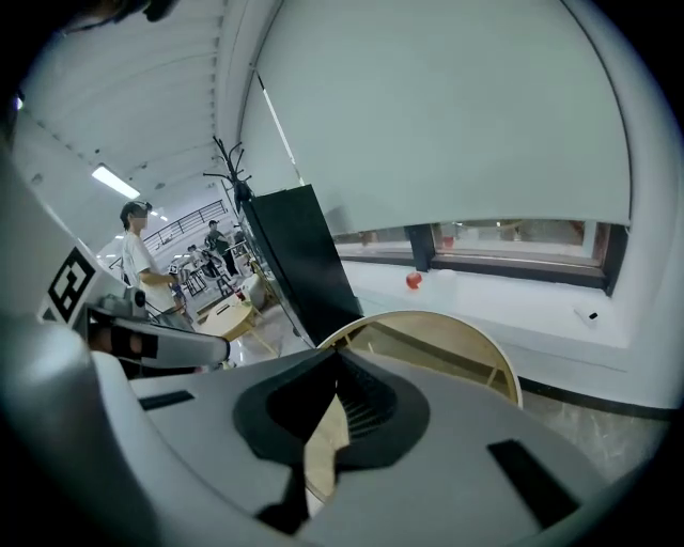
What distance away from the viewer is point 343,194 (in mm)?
972

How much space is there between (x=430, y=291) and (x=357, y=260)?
2.476 feet

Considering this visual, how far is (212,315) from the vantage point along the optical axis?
1340 millimetres

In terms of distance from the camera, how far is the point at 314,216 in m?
0.872

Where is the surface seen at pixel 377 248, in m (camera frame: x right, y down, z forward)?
(0.306, -0.186, 1.325)

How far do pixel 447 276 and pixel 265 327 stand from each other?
1822 millimetres

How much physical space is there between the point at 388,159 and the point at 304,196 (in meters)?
0.464

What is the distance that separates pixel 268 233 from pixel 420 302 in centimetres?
77.4

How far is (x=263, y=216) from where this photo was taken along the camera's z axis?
70.6 centimetres

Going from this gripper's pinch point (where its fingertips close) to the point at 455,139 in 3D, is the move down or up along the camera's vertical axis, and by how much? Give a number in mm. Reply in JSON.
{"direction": "up", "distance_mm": 507}

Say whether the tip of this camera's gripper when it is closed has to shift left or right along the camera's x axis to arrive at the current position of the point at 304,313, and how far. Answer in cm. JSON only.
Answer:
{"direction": "left", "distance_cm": 20.3}

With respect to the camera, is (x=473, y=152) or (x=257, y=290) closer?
(x=473, y=152)

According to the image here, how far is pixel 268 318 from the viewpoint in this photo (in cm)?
186.2

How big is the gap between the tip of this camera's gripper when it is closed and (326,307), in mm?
893

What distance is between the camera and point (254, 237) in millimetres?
735

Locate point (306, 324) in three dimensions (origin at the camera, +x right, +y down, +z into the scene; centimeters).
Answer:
(-20.4, 31.4, 90.9)

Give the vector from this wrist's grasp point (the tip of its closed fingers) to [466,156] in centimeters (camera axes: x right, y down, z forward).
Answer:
(43.8, -44.6, 29.8)

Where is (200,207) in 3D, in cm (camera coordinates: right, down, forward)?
(-467.9, -209.3, 418.9)

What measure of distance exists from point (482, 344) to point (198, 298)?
5.720 m

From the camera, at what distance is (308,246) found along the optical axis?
0.867 metres

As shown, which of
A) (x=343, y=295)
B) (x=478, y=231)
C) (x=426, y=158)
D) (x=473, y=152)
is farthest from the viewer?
(x=343, y=295)

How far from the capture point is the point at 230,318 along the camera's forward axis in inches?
43.41

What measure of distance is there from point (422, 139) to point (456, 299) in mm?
658

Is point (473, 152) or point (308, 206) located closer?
point (473, 152)

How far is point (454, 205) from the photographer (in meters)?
0.530

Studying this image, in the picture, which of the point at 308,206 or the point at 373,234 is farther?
the point at 373,234

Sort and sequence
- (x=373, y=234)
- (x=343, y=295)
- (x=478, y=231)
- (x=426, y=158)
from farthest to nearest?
1. (x=373, y=234)
2. (x=343, y=295)
3. (x=478, y=231)
4. (x=426, y=158)
